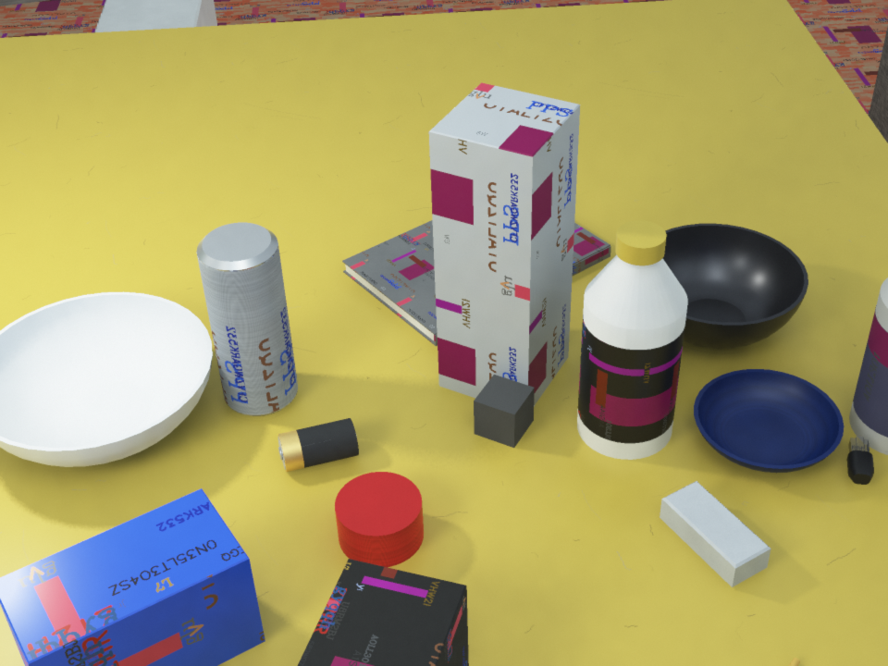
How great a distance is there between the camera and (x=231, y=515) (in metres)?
0.786

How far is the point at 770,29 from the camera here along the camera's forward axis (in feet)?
4.336

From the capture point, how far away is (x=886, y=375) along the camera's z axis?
2.557 ft

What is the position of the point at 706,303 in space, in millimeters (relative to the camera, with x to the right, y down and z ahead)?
(203, -23, 939)

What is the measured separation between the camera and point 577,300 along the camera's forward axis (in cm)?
95.4

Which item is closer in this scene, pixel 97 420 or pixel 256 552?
pixel 256 552

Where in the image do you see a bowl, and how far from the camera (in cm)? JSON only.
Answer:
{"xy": [768, 420], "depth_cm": 83.5}

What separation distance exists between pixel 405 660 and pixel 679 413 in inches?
12.73

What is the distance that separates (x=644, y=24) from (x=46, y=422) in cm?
80.5

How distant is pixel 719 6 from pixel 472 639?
911 millimetres

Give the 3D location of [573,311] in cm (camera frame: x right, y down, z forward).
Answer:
(10.0, -1.7, 94.3)

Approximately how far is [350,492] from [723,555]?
23.0cm

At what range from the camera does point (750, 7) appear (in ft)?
4.480

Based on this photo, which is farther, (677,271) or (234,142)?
(234,142)

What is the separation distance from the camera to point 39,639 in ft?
2.041

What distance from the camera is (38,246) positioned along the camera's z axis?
103.3 centimetres

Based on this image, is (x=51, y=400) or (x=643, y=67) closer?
(x=51, y=400)

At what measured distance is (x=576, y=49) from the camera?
1.296 m

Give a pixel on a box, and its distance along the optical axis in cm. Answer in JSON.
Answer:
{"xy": [139, 595], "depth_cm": 64.3}
